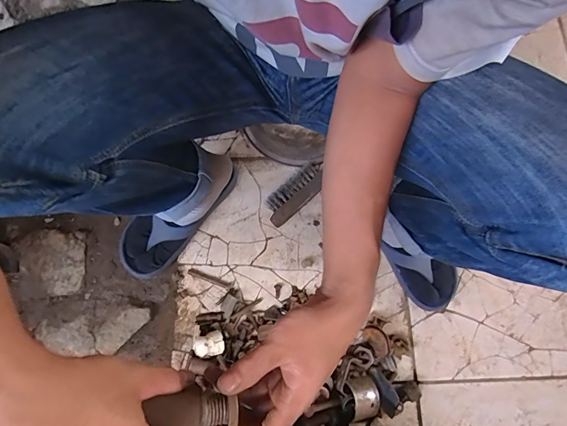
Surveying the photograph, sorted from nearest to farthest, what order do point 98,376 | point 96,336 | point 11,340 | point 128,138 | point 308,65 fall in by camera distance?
point 11,340
point 98,376
point 128,138
point 308,65
point 96,336

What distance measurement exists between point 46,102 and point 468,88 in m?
0.328

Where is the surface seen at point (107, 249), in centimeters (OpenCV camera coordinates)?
(-30.7, 6.3, 65.5)

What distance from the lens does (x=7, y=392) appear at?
0.597 ft

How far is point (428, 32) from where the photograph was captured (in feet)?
0.942

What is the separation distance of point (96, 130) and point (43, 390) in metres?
0.188

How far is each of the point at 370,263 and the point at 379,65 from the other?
0.592 ft

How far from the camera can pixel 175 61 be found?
35.8 centimetres

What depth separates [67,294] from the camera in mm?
629

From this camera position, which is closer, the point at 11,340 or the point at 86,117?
the point at 11,340

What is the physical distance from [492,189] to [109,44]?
32.1 centimetres

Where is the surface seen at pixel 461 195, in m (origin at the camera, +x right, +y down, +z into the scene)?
(0.145, -0.014, 0.307)

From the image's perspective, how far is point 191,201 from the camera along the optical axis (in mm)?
528

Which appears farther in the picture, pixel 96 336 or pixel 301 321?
pixel 96 336

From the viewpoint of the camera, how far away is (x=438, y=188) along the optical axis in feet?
1.096

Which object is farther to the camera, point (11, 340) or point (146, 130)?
point (146, 130)

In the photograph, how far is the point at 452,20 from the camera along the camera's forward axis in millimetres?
271

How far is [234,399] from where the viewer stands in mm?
270

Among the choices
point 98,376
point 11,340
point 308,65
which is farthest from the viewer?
point 308,65

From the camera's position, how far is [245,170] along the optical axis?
70.7 cm

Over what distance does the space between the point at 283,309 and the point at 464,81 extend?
45.4 centimetres

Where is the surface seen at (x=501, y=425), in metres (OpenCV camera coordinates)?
(0.353, 0.344, 0.610)

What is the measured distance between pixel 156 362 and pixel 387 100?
544mm
